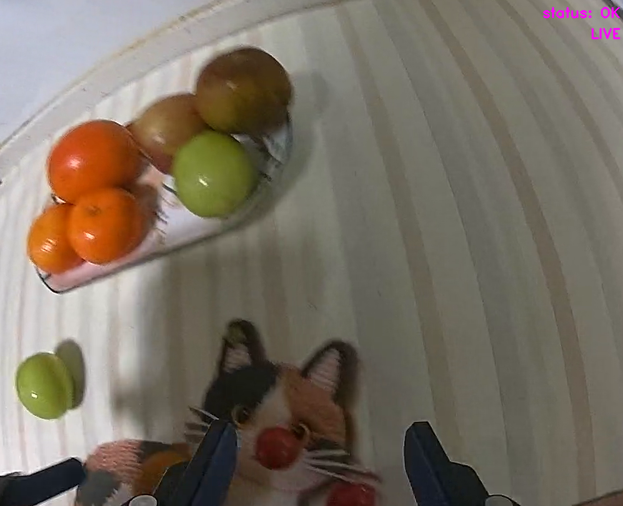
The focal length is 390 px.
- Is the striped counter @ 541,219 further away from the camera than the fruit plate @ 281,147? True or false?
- false
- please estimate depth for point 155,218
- I'd say 0.301 metres.
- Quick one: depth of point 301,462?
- That's 0.209 metres.
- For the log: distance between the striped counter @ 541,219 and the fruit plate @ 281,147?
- Straight line: 0.180 metres.
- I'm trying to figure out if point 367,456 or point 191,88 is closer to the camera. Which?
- That would be point 367,456.
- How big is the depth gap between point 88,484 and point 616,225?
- Around 0.040 metres deeper.
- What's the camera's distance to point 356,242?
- It's roughly 0.252 metres from the lens.
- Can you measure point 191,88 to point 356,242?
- The distance is about 0.253 metres.
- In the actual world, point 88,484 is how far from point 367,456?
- Straight line: 0.243 metres.
